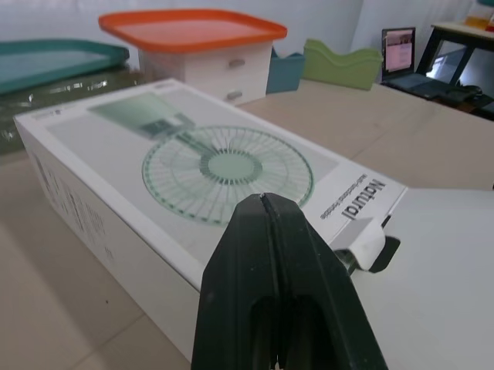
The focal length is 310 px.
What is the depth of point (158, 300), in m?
0.17
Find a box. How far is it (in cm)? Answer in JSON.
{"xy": [147, 167], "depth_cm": 19.1}
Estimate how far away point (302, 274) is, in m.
0.06
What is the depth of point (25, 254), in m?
0.23
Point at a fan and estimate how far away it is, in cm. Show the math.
Position in the image: (204, 169)
Edges: (143, 175), (312, 175)
Apparent span = 312 − 143 = 169 px
Physical span ≈ 10.8 cm
Depth = focal length × physical span ÷ apparent span = 310 × 10.8 ÷ 169 = 19.8 cm
